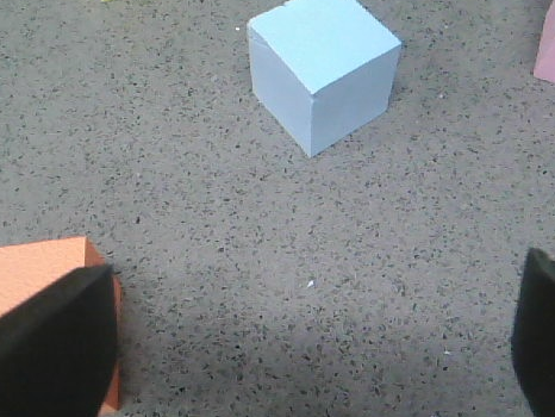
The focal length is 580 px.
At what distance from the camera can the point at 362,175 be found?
331mm

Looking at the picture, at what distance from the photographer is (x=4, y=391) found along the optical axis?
0.074 meters

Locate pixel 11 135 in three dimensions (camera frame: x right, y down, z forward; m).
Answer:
(-0.153, -0.043, 0.348)

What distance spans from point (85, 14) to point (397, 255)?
0.259m

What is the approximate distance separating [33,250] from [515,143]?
263 mm

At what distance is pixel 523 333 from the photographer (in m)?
0.098

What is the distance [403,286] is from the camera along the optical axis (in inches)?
11.82

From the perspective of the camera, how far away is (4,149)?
34.4 centimetres

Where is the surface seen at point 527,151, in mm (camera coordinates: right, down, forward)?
(147, -33, 336)

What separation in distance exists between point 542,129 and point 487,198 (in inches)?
2.49

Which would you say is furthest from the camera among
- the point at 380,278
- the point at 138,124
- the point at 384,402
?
the point at 138,124

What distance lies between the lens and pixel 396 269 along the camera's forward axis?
30.4 cm

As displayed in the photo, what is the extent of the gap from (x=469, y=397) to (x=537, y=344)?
0.199m

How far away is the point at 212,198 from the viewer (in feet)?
1.071

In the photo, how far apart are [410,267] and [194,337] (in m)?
0.114

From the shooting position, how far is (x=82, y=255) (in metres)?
0.246

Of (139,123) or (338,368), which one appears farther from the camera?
(139,123)

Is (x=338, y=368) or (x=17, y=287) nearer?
(x=17, y=287)

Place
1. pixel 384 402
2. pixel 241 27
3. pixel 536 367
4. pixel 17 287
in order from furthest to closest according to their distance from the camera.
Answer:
pixel 241 27
pixel 384 402
pixel 17 287
pixel 536 367

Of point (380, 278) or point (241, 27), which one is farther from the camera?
point (241, 27)

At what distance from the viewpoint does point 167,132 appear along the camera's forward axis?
13.68 inches

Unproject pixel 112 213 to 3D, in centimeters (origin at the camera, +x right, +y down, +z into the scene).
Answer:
(-8.9, 0.2, 32.3)

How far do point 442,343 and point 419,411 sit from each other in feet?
0.111
